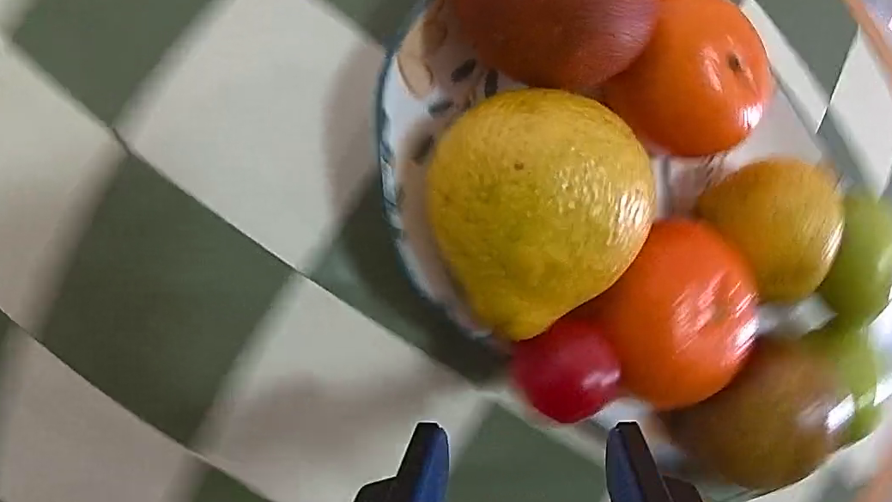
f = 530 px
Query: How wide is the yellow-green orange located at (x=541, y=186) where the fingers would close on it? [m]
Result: 0.059 m
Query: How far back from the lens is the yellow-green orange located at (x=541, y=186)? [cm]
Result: 12.3 cm
